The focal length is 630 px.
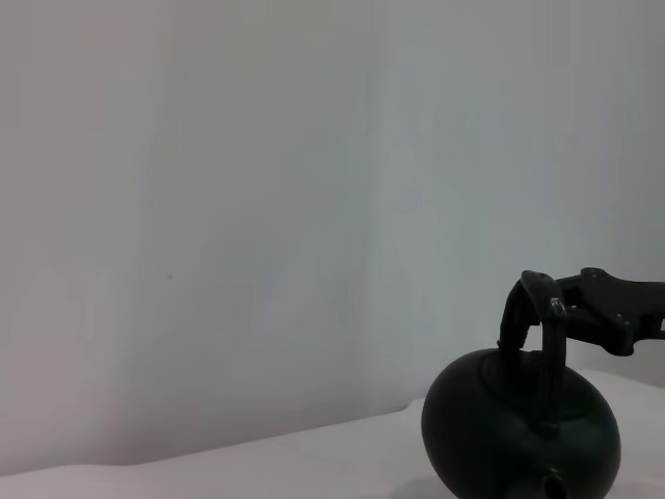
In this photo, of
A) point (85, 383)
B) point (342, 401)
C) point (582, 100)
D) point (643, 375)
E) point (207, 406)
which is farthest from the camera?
point (643, 375)

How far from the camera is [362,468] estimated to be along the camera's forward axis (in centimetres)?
56.4

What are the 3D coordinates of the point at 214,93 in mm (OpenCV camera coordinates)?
(-96, -139, 553)

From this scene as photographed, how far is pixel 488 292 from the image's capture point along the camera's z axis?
2.679 ft

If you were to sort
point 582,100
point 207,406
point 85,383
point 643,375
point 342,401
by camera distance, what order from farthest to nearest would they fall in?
point 643,375 → point 582,100 → point 342,401 → point 207,406 → point 85,383

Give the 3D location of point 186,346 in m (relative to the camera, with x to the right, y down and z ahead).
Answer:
(-0.126, 0.086, 0.575)

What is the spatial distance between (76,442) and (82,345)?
8.3 cm

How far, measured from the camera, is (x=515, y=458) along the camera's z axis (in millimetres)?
352

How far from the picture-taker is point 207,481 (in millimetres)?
516

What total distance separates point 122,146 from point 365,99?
257 mm

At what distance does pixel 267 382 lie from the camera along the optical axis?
633 mm

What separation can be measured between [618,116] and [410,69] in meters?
0.41

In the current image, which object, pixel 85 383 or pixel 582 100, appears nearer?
pixel 85 383

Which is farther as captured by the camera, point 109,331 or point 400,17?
point 400,17

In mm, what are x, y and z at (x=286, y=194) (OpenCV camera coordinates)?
(-38, -56, 612)

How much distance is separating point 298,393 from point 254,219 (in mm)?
193

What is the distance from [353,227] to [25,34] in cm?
34.7

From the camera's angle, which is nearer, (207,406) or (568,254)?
(207,406)

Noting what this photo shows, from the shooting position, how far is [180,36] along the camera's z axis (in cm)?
52.8

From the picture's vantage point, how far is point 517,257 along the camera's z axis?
0.84m

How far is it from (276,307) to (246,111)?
0.625ft

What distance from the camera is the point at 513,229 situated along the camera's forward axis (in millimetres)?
825

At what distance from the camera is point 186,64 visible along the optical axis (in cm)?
53.5
